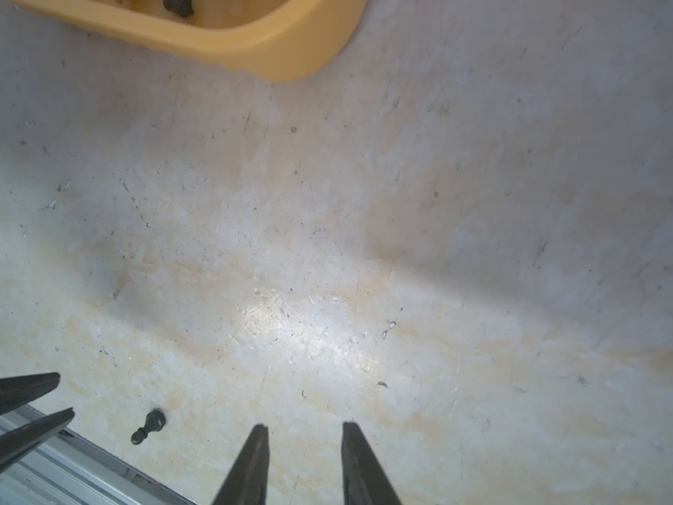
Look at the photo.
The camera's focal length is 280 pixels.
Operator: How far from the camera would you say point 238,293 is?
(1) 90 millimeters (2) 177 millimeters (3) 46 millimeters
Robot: (2)
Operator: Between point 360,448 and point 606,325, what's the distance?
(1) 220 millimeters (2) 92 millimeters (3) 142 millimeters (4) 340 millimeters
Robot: (3)
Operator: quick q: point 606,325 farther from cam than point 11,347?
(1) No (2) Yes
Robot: (1)
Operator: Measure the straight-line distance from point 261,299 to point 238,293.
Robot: 16 millimeters
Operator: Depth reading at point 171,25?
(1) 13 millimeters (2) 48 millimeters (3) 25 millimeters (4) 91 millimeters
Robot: (4)
